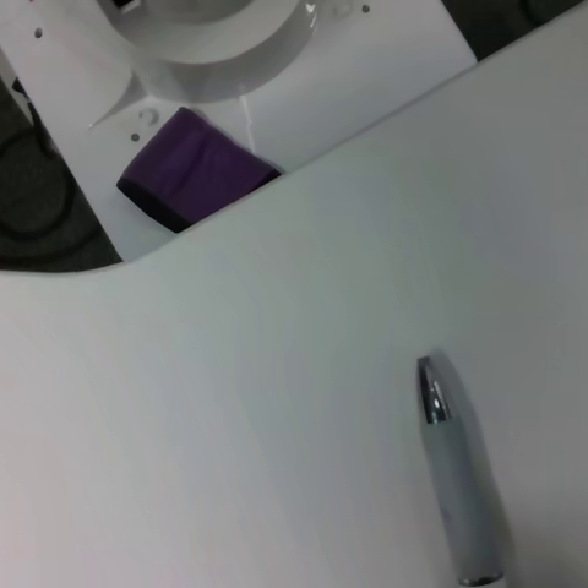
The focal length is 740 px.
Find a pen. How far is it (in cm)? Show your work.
Position in the image: (459, 493)
Edges: (432, 480), (472, 470)
Apparent size = √((472 − 432)² + (480 − 470)²) = 41 px
True size ≈ 1.1 cm
Depth = focal length × true size / apparent size = 740 × 1.1 / 41 = 19.9 cm
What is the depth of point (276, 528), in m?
0.192
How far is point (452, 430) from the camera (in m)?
0.189
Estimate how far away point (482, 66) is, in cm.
20.3
